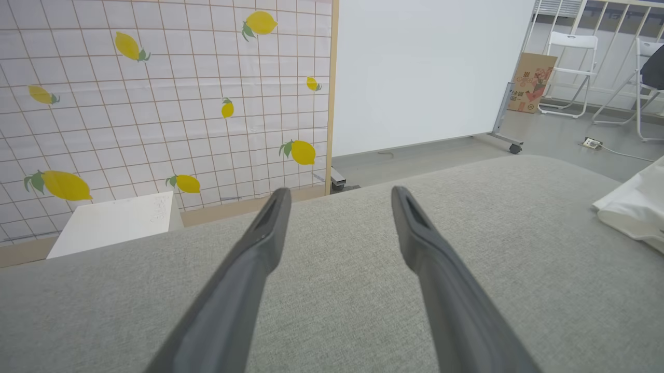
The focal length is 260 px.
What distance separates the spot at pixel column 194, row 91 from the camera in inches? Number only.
23.9
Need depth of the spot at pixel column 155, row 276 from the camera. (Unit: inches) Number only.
7.9
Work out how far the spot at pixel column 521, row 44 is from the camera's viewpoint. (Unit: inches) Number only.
50.3
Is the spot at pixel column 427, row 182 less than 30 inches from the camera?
yes
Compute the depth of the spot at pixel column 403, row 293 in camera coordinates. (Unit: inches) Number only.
7.5
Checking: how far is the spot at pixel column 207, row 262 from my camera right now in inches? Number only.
8.6
